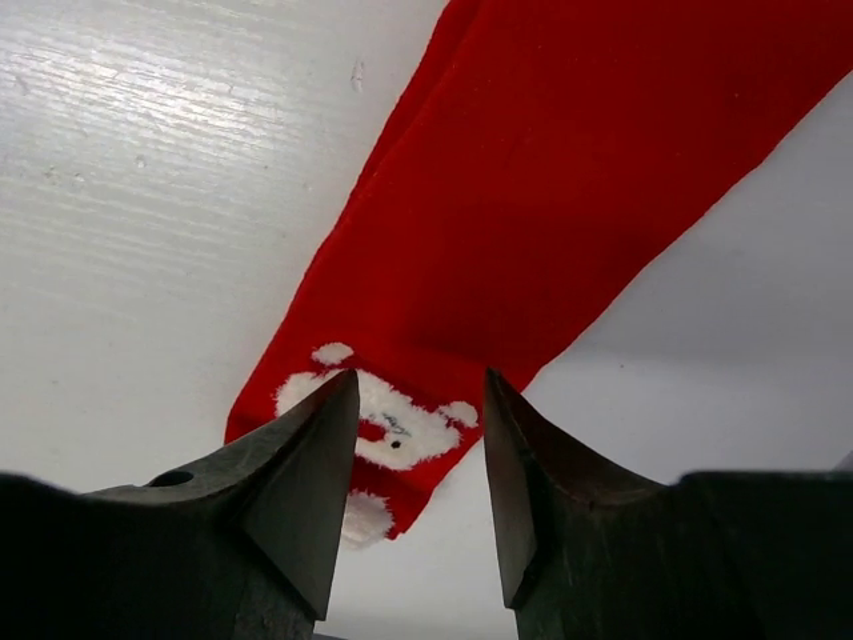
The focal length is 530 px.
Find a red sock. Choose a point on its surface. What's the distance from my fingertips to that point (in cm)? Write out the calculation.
Where the fingertips would meet: at (418, 382), depth: about 14.9 cm
Red sock: at (557, 139), depth: about 12.5 cm
Ahead = object depth - fingertip depth = 12.5 - 14.9 = -2.4 cm
Right of the fingertips: about 3.4 cm
Down from the fingertips: about -6.1 cm
Distance = sqrt(ahead^2 + right^2 + down^2) = sqrt((-2.4)^2 + 3.4^2 + (-6.1)^2) = 7.4 cm
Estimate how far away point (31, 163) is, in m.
0.15
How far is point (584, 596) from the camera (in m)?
0.06
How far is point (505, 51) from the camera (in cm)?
11.3
